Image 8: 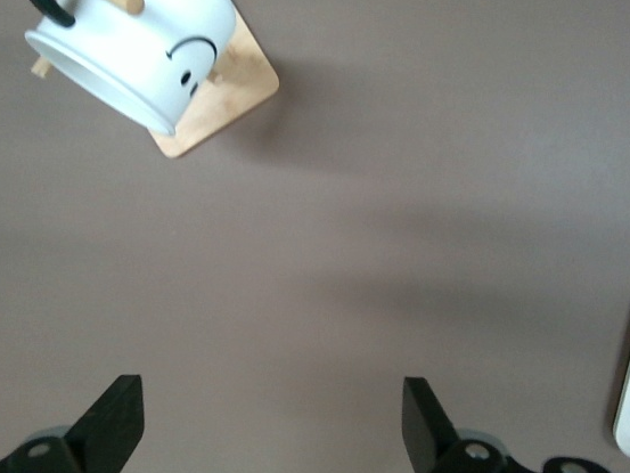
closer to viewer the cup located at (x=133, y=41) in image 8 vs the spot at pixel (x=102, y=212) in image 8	cup located at (x=133, y=41) in image 8
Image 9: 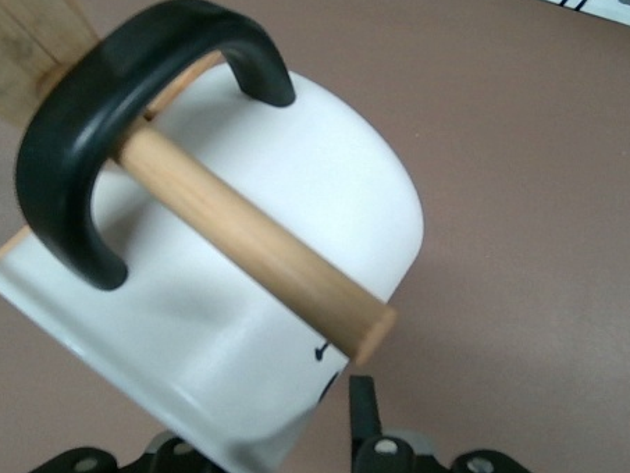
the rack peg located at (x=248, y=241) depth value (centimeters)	8.4
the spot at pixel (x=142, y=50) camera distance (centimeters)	9.4
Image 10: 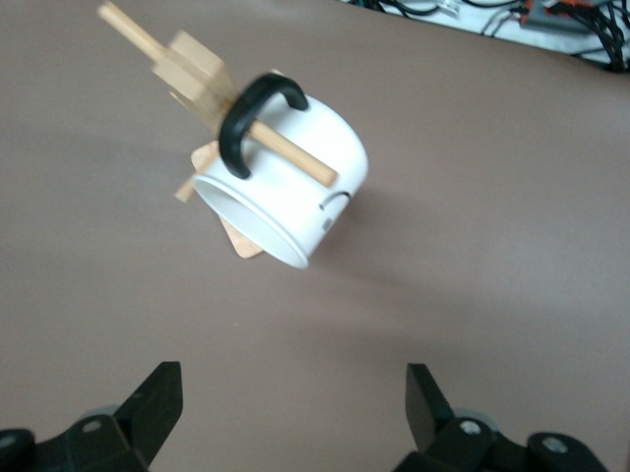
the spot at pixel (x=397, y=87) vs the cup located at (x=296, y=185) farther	spot at pixel (x=397, y=87)
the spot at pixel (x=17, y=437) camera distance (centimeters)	9.8
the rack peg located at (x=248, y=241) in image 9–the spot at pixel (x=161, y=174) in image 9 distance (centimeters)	2.0
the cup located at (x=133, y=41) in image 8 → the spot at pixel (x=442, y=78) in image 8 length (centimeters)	37.5
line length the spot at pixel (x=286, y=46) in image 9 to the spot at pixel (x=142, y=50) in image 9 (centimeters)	35.8
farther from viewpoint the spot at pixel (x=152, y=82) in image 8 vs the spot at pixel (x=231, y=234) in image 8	spot at pixel (x=231, y=234) in image 8
